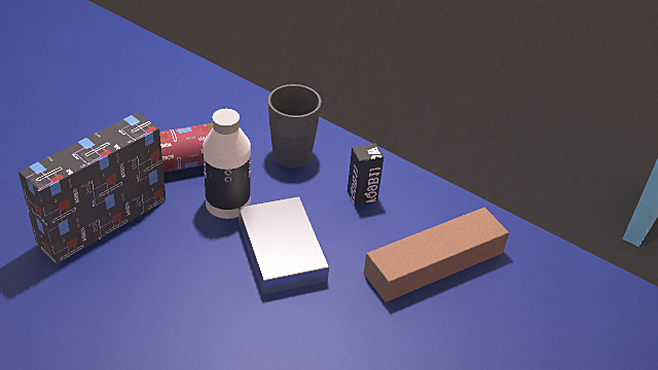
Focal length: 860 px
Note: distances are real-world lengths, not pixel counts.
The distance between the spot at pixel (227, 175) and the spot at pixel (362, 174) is 6.4 inches.
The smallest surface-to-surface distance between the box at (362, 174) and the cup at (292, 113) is 2.5 inches.
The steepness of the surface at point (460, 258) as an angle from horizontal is 89 degrees.
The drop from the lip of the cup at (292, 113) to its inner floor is 3.3 inches.
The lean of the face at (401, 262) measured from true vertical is 90 degrees.
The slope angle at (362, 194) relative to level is 90 degrees.
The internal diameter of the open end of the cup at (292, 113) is 2.4 inches.
